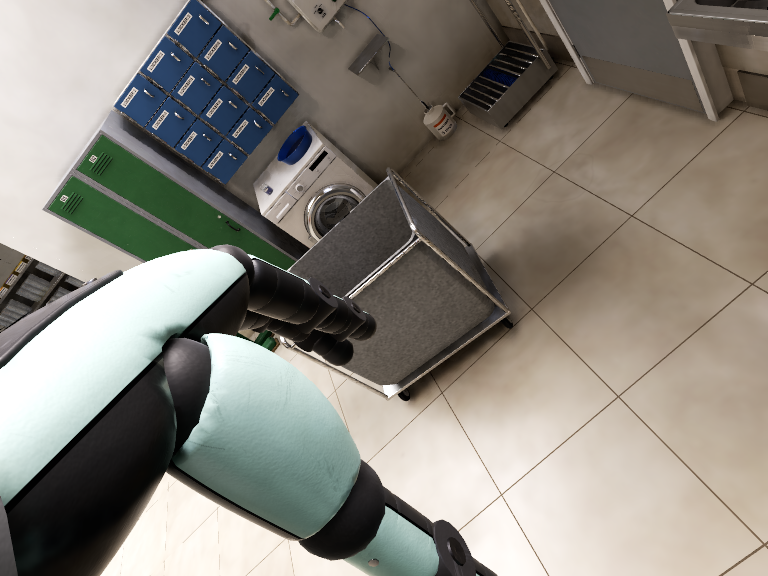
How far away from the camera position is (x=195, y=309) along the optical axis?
0.085 metres

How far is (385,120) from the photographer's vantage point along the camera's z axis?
3.539m

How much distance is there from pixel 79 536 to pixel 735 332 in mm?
2069

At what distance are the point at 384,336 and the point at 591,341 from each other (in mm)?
900

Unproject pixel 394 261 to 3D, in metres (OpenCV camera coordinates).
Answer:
(0.042, -0.106, 1.892)

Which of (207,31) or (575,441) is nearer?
(575,441)

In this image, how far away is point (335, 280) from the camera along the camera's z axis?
2.581m

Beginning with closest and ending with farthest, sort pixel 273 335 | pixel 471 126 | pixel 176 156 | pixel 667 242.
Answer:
pixel 667 242 < pixel 176 156 < pixel 471 126 < pixel 273 335

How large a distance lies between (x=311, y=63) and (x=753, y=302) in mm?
2805

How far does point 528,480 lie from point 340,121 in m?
2.660

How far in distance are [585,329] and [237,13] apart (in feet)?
8.849

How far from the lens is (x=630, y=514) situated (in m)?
1.624

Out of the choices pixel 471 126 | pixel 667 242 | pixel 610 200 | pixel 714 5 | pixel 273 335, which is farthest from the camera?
pixel 273 335

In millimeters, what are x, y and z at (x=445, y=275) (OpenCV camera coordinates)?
(262, -53, 2017)

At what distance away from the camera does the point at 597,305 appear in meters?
2.084

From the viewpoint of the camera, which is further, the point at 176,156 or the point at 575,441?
the point at 176,156

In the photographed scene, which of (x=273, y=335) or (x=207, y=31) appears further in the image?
(x=273, y=335)

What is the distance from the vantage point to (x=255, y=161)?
339.8cm

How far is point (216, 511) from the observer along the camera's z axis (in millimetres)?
3273

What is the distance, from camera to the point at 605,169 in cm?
241.9

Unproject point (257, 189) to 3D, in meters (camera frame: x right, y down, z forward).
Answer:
(-0.887, -0.691, 3.319)

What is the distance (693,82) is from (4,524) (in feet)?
8.546

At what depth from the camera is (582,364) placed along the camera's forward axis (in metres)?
2.000
